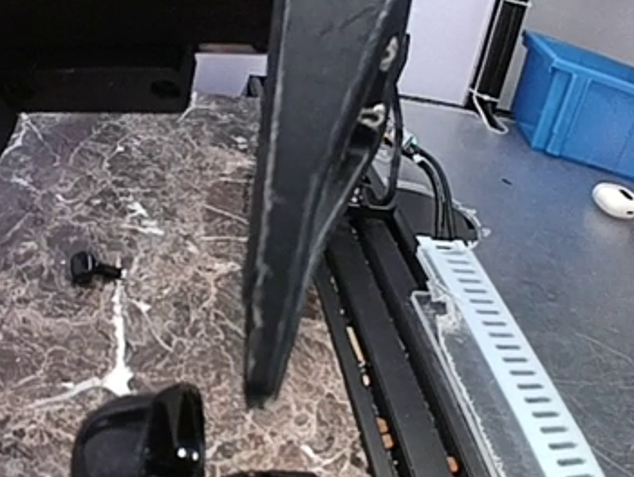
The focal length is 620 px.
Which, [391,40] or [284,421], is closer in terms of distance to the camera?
[391,40]

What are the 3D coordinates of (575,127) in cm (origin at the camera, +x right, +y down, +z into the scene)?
(30.0, -12.9, 67.2)

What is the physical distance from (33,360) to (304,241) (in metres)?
0.23

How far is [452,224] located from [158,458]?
0.41 metres

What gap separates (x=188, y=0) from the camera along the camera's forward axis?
0.13 m

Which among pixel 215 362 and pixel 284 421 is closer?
pixel 284 421

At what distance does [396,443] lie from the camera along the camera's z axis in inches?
11.13

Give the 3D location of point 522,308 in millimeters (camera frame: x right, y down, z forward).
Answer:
(138, 45, 398)

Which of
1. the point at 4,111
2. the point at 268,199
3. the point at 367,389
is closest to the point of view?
the point at 268,199

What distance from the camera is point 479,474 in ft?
0.89

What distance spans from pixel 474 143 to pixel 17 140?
1.503ft

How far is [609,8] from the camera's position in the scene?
3.056ft

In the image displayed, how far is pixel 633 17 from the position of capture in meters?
0.95

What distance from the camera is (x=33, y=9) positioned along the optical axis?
12.5cm

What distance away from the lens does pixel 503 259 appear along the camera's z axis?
1.475 ft

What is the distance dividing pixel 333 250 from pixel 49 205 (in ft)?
0.63

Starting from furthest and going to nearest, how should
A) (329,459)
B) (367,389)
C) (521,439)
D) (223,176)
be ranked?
(223,176), (367,389), (521,439), (329,459)

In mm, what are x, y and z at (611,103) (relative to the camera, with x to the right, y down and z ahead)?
(340, -155, 651)

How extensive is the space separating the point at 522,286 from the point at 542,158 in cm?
30.5

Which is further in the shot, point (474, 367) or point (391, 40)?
point (474, 367)

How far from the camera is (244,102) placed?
626 millimetres

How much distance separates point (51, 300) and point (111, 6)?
22.3cm

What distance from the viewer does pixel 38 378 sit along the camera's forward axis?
0.26 meters
